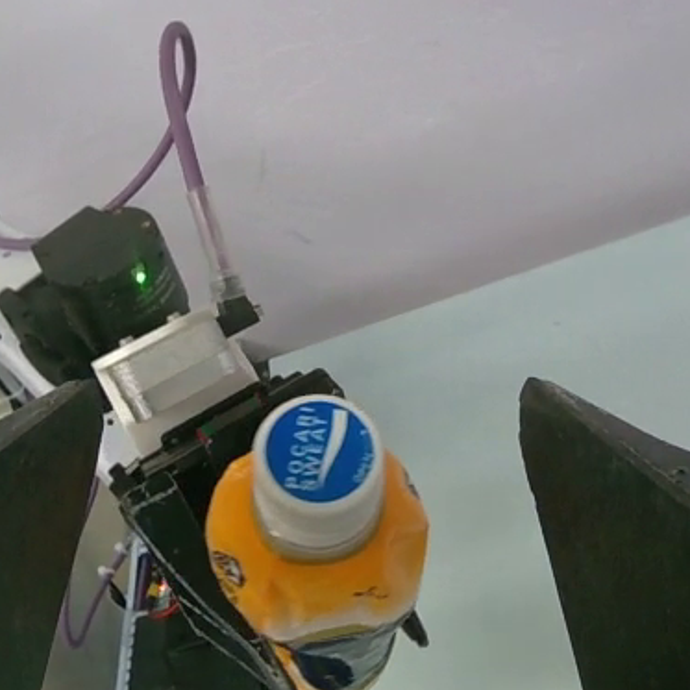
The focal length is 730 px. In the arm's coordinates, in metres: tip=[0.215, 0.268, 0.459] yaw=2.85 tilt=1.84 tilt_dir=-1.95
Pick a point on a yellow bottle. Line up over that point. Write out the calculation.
Yellow bottle: at (315, 518)
Spot straight below the gripper: (347, 489)
Error right in the image: about -0.010 m
Error up in the image: about -0.003 m
Image right, in the arm's axes = (cos(yaw), sin(yaw)) = (cos(2.85), sin(2.85)) = (-0.958, 0.287)
Image up, in the arm's axes = (-sin(yaw), cos(yaw)) = (-0.287, -0.958)
Move = error right * image right + error up * image up = -0.010 * (-0.958, 0.287) + (-0.003) * (-0.287, -0.958) = (0.010, 0.000) m
Goal = tip + move = (0.215, 0.268) + (0.010, 0.000) = (0.225, 0.268) m
Distance to move = sqrt(0.010^2 + 0.000^2) = 0.010 m
Lined up to begin with (within 0.02 m)? 0.010 < 0.02, so yes
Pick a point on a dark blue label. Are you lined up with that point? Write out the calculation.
Dark blue label: at (319, 446)
Spot straight below the gripper: (347, 489)
Error right in the image: about -0.005 m
Error up in the image: about 0.010 m
Image right, in the arm's axes = (cos(yaw), sin(yaw)) = (cos(2.85), sin(2.85)) = (-0.958, 0.287)
Image up, in the arm's axes = (-sin(yaw), cos(yaw)) = (-0.287, -0.958)
Move = error right * image right + error up * image up = -0.005 * (-0.958, 0.287) + 0.010 * (-0.287, -0.958) = (0.002, -0.011) m
Goal = tip + move = (0.215, 0.268) + (0.002, -0.011) = (0.217, 0.257) m
Distance to move = sqrt(0.002^2 + (-0.011)^2) = 0.011 m
Lined up (within 0.02 m)? 0.011 < 0.02, so yes
